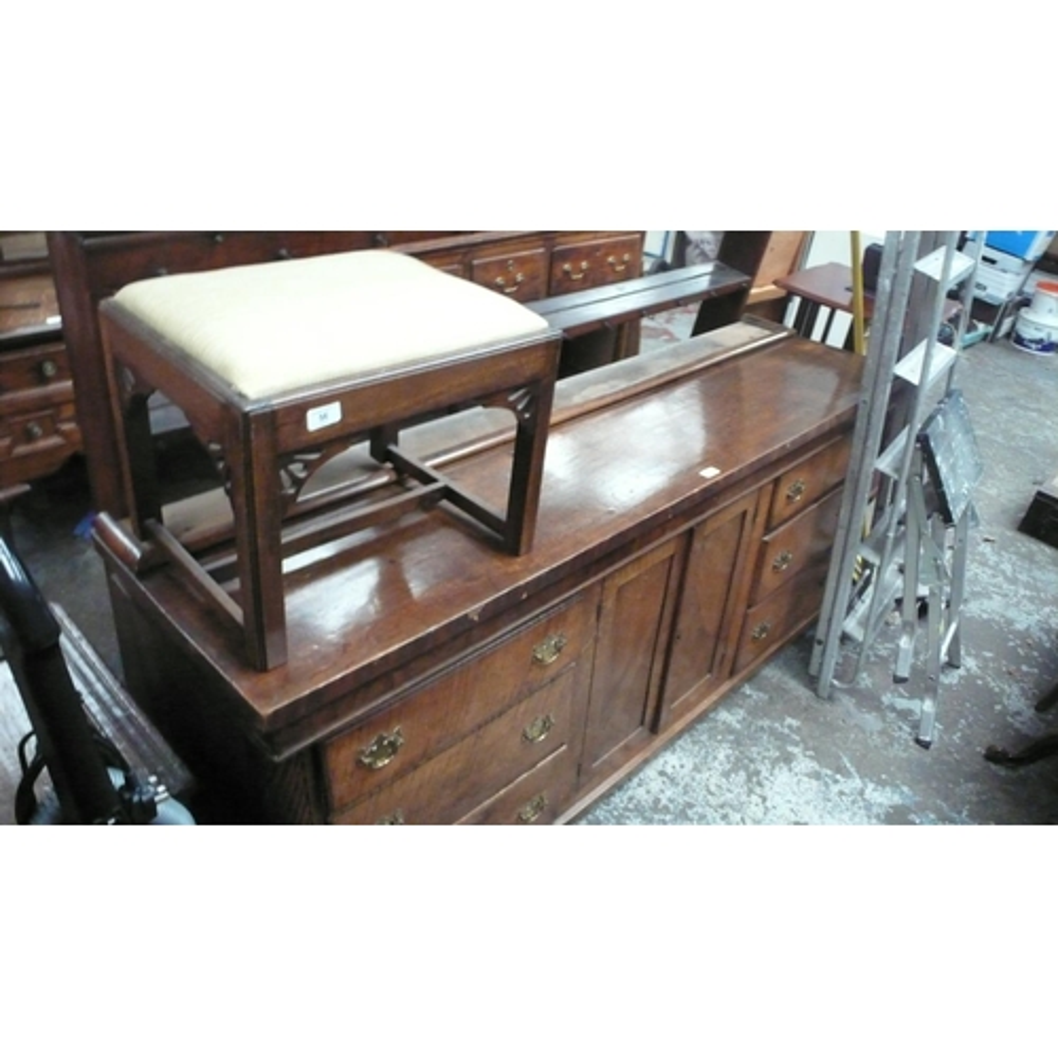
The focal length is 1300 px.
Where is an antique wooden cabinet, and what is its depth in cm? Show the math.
Position in the image: (536, 627)
Edges: (193, 767), (847, 443)
Apparent size = sqrt((847 - 193)^2 + (767 - 443)^2) = 730 px
True size: about 137.8 cm
Depth = focal length * true size / apparent size = 1300 * 137.8 / 730 = 245.4 cm
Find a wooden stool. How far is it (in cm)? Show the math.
Position in the image: (320, 398)
Edges: (121, 432), (557, 360)
Apparent size = sqrt((557 - 121)^2 + (432 - 360)^2) = 442 px
True size: about 64.8 cm
Depth = focal length * true size / apparent size = 1300 * 64.8 / 442 = 190.6 cm
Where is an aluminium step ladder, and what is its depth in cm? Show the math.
Position in the image: (898, 472)
Edges: (919, 743), (923, 235)
Apparent size = sqrt((923 - 919)^2 + (743 - 235)^2) = 508 px
True size: about 118.8 cm
Depth = focal length * true size / apparent size = 1300 * 118.8 / 508 = 304.0 cm
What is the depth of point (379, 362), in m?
1.868
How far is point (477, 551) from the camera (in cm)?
226.3
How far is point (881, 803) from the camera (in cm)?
303.4
